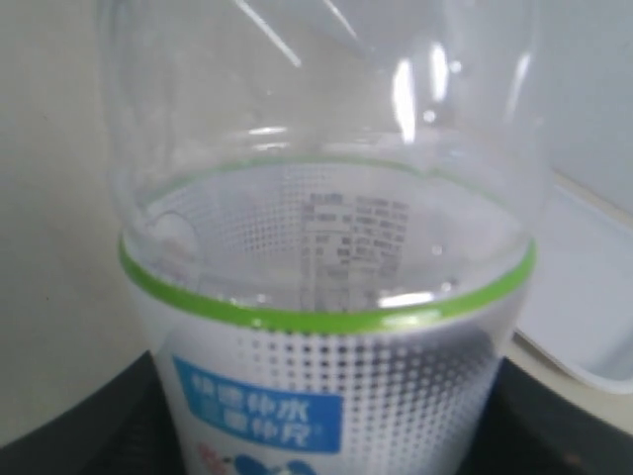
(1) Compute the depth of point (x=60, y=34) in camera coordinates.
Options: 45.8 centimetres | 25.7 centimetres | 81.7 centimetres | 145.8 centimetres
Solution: 45.8 centimetres
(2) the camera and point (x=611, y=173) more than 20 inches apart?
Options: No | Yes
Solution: No
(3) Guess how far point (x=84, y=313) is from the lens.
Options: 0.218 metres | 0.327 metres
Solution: 0.218 metres
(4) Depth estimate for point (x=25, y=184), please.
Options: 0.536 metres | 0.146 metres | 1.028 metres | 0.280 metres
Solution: 0.280 metres
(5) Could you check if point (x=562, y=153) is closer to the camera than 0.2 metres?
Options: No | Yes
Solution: No
